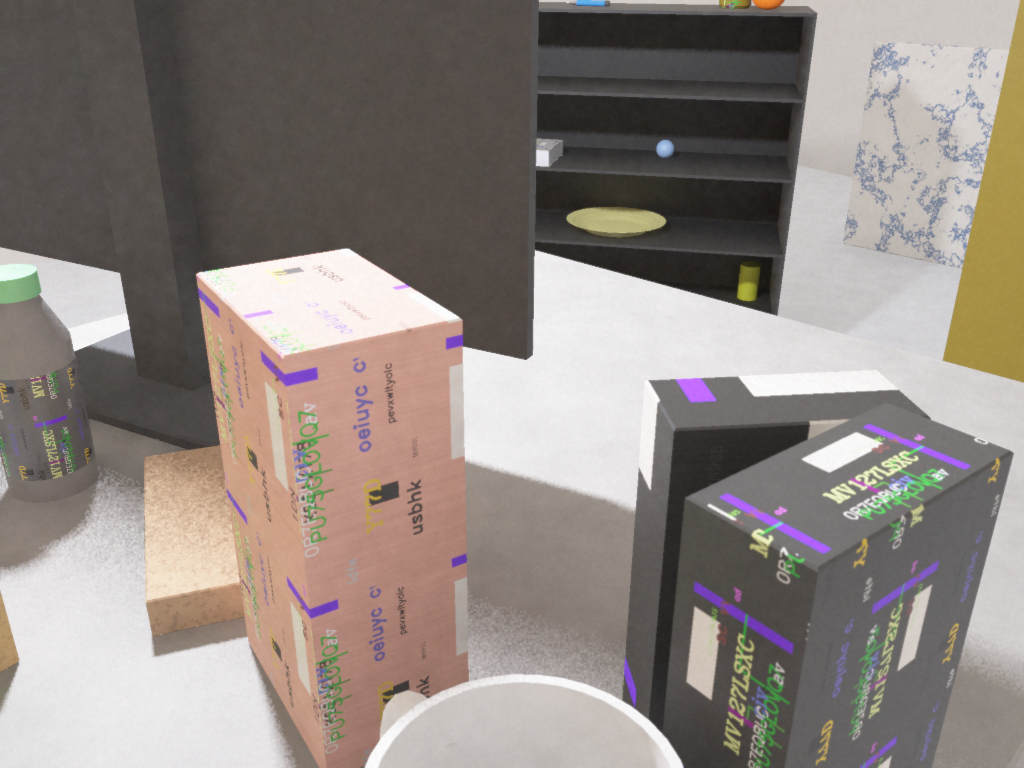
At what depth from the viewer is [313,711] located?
1.193 ft

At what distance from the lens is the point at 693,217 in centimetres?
225.4

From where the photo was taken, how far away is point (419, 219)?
0.56 m

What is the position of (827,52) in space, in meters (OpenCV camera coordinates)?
(1.385, -1.455, 4.129)

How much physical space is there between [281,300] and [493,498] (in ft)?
0.83

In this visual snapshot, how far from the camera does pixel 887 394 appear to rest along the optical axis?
32.6 centimetres

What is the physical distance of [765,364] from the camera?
0.75 meters

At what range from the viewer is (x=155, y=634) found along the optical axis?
448mm

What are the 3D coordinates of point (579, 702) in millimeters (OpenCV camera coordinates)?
(19, 90, 265)

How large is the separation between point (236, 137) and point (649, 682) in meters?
0.43

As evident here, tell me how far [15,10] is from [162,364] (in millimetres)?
263

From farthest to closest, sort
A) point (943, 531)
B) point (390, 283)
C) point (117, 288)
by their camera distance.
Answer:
point (117, 288), point (390, 283), point (943, 531)

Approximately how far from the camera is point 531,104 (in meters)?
0.50

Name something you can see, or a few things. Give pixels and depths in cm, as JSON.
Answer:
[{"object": "bottle", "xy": [40, 397], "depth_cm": 53.1}, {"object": "box", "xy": [342, 486], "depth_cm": 32.3}]

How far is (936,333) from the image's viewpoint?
2475 millimetres

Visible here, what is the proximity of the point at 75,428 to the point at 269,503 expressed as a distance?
264 millimetres

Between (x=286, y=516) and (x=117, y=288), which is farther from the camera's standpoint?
(x=117, y=288)

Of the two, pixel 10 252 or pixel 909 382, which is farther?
pixel 10 252
